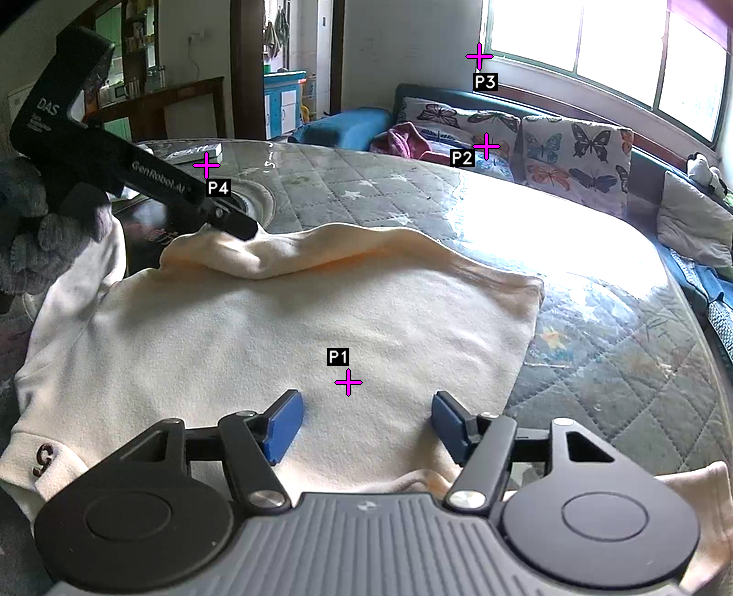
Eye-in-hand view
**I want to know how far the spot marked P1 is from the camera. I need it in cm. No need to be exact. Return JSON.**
{"estimate_cm": 18}

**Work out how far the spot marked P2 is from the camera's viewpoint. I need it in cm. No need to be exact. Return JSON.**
{"estimate_cm": 144}

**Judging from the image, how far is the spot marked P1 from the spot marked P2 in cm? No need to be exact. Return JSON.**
{"estimate_cm": 164}

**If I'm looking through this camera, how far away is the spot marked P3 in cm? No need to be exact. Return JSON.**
{"estimate_cm": 142}

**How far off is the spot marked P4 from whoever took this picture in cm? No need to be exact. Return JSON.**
{"estimate_cm": 47}

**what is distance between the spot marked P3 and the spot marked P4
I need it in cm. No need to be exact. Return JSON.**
{"estimate_cm": 178}

